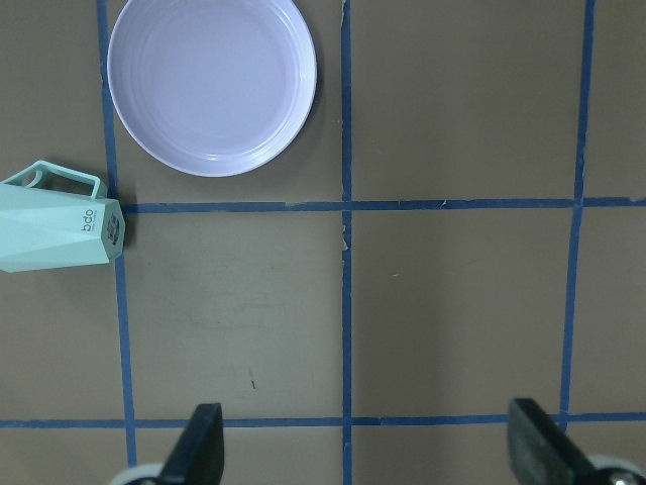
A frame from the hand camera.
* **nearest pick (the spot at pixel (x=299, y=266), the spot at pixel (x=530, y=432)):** spot at pixel (x=530, y=432)
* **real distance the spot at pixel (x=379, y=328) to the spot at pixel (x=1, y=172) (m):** 0.428
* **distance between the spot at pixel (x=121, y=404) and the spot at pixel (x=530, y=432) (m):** 0.495
